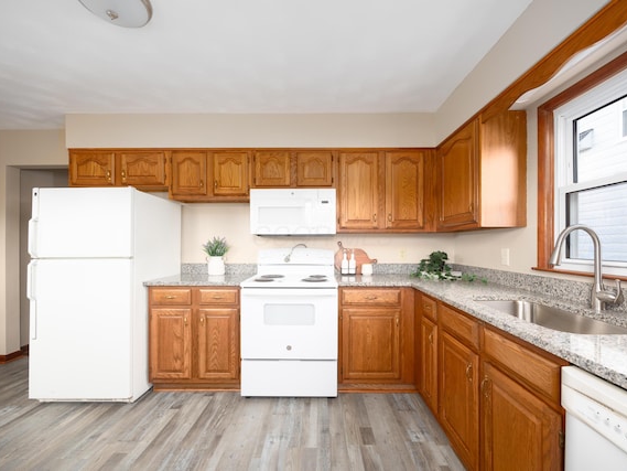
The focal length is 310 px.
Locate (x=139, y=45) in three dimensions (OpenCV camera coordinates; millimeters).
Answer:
(-1111, -1212, 1989)

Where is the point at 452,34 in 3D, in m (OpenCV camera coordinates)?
(0.84, -1.21, 1.82)

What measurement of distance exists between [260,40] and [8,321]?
4.00 meters

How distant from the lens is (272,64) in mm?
2170

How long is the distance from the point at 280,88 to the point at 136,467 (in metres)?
2.70

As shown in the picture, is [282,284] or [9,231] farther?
[9,231]

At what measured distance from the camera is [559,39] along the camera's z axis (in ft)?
4.40

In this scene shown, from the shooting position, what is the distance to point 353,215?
288 centimetres

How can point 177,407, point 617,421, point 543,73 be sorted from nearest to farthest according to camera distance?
point 617,421 < point 543,73 < point 177,407

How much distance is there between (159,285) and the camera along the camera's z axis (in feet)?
8.43

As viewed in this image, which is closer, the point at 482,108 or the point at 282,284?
the point at 482,108

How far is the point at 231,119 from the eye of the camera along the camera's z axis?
9.69ft

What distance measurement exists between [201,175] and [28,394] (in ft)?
7.61

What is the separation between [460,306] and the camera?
1.57 meters

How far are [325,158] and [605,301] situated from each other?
2217mm

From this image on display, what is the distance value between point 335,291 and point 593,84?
6.47 ft

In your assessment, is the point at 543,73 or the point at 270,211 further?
the point at 270,211

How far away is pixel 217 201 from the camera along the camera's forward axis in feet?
10.0

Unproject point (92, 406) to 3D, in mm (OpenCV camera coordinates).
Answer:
(-1694, 1310, 2395)

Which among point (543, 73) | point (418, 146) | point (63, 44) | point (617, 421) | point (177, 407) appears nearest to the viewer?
point (617, 421)

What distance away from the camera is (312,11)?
5.49 feet

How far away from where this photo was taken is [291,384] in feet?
7.90

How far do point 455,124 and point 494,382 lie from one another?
1.95m
